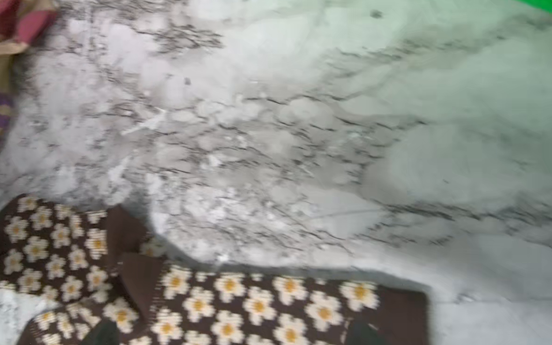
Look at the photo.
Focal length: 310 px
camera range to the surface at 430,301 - 7.6 inches
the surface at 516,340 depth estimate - 7.2 inches
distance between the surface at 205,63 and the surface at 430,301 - 8.6 inches
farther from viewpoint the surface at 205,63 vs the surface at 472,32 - the surface at 205,63
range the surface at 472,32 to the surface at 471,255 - 4.9 inches
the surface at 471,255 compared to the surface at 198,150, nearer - the surface at 471,255
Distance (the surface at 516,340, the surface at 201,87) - 9.6 inches
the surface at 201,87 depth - 9.9 inches
